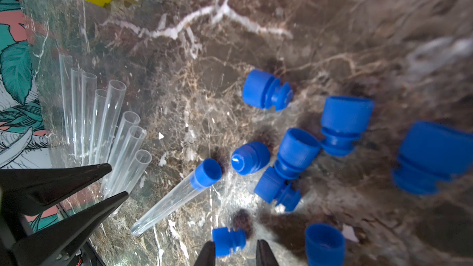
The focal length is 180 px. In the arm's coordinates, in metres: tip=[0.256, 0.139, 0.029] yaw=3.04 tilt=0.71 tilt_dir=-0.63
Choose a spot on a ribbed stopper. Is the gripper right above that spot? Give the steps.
Ribbed stopper: at (228, 241)
Spot straight below the gripper: (253, 231)
Gap right in the image: about -0.010 m
Gap up in the image: about -0.005 m
Image right, in the arm's axes = (cos(yaw), sin(yaw)) = (cos(3.04), sin(3.04)) = (-0.995, 0.101)
Image up, in the arm's axes = (-sin(yaw), cos(yaw)) = (-0.101, -0.995)
Move = gap right * image right + gap up * image up = -0.010 * (-0.995, 0.101) + (-0.005) * (-0.101, -0.995) = (0.010, 0.004) m
Goal = tip + move = (0.256, 0.139) + (0.010, 0.004) = (0.266, 0.143) m
Length of the move = sqrt(0.010^2 + 0.004^2) = 0.011 m
Lined up (within 0.02 m)? 0.011 < 0.02, so yes
